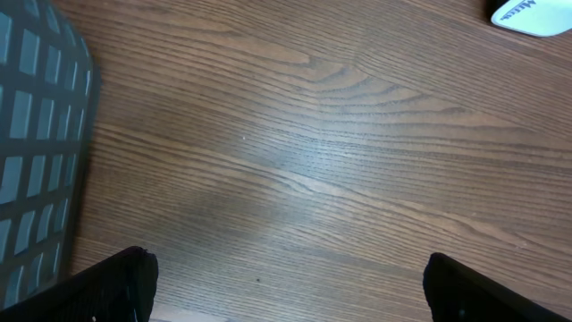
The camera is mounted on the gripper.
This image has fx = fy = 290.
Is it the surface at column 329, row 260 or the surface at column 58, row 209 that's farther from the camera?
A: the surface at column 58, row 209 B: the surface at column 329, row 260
B: the surface at column 329, row 260
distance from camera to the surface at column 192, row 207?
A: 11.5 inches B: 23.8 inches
A: 11.5 inches
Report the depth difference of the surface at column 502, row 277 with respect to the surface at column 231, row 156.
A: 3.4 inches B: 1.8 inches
B: 1.8 inches
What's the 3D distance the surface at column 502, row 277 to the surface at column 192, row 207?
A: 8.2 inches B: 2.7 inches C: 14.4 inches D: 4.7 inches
C: 14.4 inches
